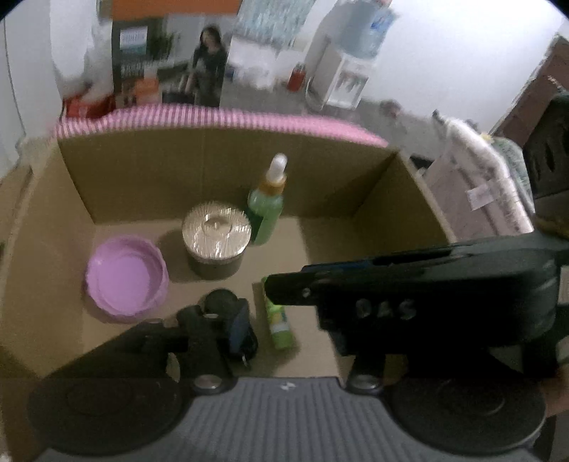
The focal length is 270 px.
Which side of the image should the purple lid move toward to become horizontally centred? Right
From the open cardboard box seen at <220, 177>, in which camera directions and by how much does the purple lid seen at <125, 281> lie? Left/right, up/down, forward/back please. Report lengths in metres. Left by 0.080 m, down by 0.092 m, back by 0.029 m
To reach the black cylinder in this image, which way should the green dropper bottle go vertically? Down
